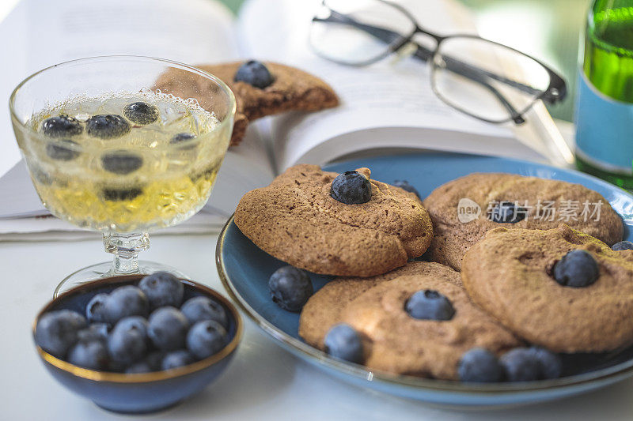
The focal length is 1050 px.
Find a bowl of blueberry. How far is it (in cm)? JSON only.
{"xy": [138, 340], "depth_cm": 38.3}
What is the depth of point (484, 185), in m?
0.524
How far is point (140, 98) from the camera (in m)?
0.487
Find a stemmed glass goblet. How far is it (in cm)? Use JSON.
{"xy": [123, 148], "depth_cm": 42.5}
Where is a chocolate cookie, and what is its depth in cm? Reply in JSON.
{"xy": [400, 327], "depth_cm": 40.3}
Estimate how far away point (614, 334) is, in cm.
40.1
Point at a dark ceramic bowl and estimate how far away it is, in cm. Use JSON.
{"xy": [144, 382], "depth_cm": 37.4}
